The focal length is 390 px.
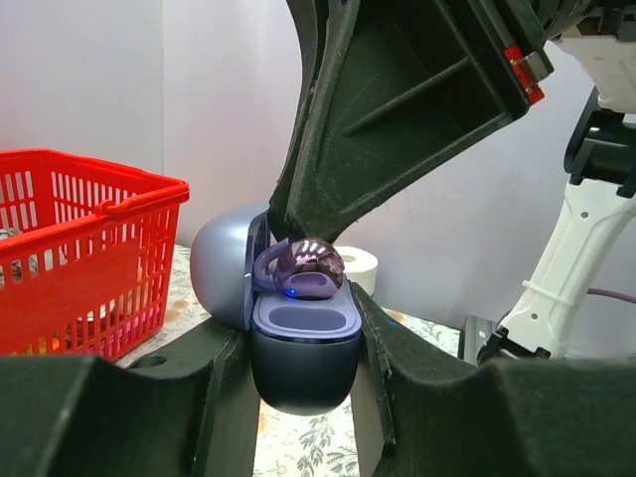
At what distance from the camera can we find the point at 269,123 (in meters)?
0.80

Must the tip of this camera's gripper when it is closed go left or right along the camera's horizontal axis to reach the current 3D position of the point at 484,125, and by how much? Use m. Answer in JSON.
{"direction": "right", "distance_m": 0.057}

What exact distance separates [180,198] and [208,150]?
0.38 meters

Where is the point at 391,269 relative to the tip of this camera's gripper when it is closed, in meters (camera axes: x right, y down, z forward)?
(0.167, 0.039, 0.651)

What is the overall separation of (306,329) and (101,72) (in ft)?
3.08

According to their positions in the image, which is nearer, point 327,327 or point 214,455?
point 214,455

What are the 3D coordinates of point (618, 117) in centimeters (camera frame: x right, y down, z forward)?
(31.8, -12.8, 39.7)

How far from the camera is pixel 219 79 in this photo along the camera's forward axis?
0.81 metres

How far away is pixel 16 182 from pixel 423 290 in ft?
2.44

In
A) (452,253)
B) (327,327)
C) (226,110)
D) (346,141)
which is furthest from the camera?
(226,110)

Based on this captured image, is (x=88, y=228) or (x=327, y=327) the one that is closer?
(x=327, y=327)

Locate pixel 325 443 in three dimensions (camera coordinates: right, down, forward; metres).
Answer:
(0.018, 0.240, 0.461)

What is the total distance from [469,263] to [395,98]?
677mm

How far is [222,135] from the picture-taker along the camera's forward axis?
0.85m

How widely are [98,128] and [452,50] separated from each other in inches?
37.14

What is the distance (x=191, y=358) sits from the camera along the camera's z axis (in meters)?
0.08

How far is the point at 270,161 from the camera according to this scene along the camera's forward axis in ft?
2.71

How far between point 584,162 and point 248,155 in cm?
61.5

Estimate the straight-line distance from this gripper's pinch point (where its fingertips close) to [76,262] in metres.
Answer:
0.37

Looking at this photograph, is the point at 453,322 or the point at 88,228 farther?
the point at 453,322

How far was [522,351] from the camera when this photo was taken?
1.424ft

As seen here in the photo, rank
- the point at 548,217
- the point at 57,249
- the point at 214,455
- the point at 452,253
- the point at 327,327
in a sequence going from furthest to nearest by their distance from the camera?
the point at 452,253, the point at 548,217, the point at 57,249, the point at 327,327, the point at 214,455

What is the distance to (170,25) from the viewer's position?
2.665 ft

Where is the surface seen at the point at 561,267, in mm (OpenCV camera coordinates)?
(271, 28, 415)

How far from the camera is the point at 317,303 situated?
3.88 inches

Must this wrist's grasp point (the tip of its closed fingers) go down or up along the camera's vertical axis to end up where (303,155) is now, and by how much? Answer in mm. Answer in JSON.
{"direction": "up", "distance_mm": 43}

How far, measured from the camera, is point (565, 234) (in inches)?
16.32
